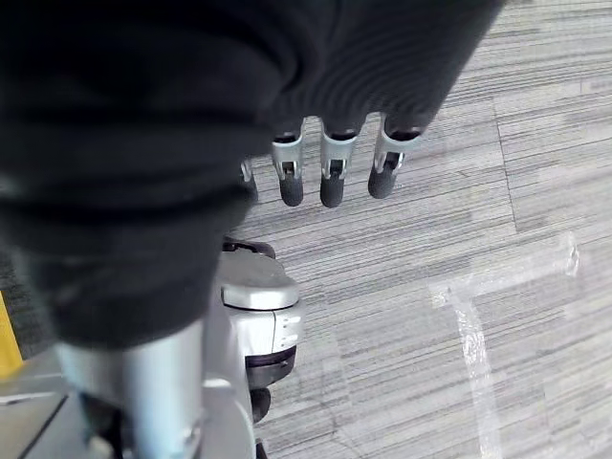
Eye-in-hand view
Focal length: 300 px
- How far apart, point to point, are the surface at [310, 342] and the surface at [562, 142]? Report lengths in metres. Roughly is fine.
- ~0.72 m.
- So how much further back is the surface at [310, 342] than the surface at [96, 104], then? Report lengths in metres. Roughly is fine.
- ~0.52 m.
- Find the depth of the surface at [605, 369]. Report lengths in metres. Roughly is fine.
- ~0.72 m.
- How far is the surface at [101, 138] from me, looking through this camera? Report lengths in metres. Roughly is fine.
- ~0.07 m.
- I want to know how far the surface at [168, 37] is from the surface at [96, 104]. Report lengths in metres. Roughly is fine.
- ~0.02 m.
- Along the viewing direction, how far away is the surface at [562, 142]? Report lengths in metres. Roughly is fine.
- ~0.68 m.
- What's the depth of the surface at [168, 37] in this frame? Report lengths in metres. Roughly is fine.
- ~0.07 m.
